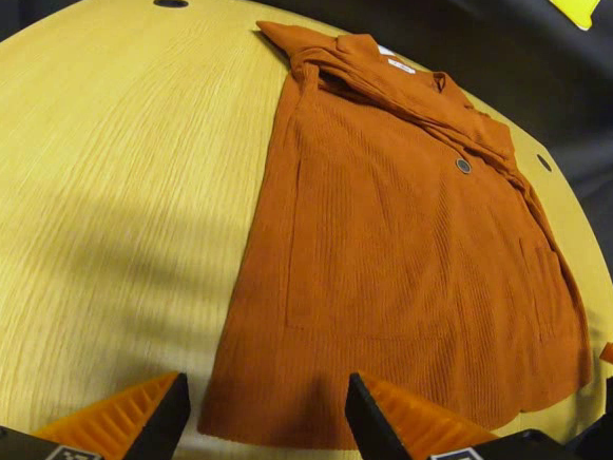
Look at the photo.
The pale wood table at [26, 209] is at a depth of 147 mm.
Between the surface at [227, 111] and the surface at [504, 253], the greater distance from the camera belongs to the surface at [504, 253].
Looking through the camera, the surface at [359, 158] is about 291 mm away.
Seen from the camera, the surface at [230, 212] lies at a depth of 209 mm.
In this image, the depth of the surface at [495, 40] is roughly 511 mm.
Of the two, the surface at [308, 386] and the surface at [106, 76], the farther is the surface at [106, 76].
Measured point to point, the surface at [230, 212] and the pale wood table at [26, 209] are 129 mm apart.
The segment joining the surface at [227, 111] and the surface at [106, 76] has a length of 123 mm.
